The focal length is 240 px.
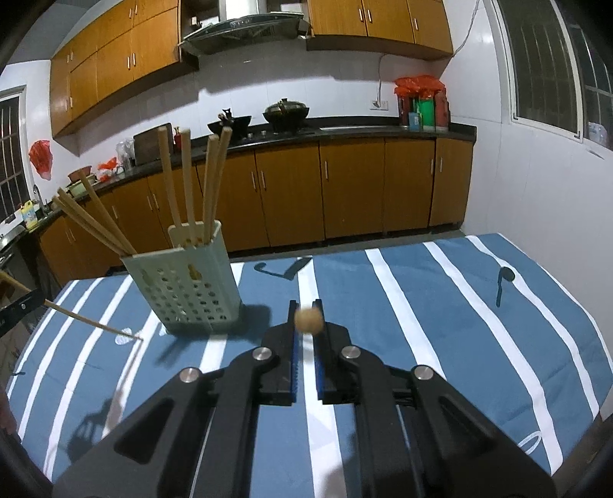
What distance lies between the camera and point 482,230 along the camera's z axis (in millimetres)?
1416

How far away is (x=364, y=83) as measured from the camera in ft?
5.131

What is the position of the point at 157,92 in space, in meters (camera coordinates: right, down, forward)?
(-1.300, -1.391, 1.417)

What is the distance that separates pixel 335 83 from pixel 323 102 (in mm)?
201

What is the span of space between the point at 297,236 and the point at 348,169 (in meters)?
0.570

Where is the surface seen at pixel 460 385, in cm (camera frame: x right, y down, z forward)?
(17.9, 15.7, 19.4)

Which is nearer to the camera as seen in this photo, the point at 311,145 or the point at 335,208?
the point at 311,145

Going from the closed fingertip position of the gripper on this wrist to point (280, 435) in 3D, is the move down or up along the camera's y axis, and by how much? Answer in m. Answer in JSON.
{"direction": "down", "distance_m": 0.150}

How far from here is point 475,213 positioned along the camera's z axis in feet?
4.851

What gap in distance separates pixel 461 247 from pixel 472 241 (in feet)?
0.156

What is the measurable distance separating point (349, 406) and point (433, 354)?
0.124m

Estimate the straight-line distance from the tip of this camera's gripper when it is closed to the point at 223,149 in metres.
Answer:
0.137

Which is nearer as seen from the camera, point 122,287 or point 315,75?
point 122,287

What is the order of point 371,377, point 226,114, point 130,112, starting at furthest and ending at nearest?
point 130,112 → point 226,114 → point 371,377

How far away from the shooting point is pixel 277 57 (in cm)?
141.2

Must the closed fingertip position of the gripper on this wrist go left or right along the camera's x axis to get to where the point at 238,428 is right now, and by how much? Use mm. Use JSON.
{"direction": "left", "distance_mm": 17}

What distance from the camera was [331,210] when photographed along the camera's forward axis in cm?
153.5

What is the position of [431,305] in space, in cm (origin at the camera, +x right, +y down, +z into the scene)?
(19.3, 8.4, 31.5)

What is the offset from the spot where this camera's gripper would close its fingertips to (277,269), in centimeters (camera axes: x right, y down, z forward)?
(-5.2, -0.1, 30.0)

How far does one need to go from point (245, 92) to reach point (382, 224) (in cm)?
150.3

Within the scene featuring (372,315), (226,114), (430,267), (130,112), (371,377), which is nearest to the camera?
(371,377)

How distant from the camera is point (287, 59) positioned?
143.0cm

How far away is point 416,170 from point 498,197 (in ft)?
2.099

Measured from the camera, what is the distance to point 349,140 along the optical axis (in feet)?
4.268

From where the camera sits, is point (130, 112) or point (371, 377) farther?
point (130, 112)

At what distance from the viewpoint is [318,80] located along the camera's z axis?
5.063 ft

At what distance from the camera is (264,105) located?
5.324ft
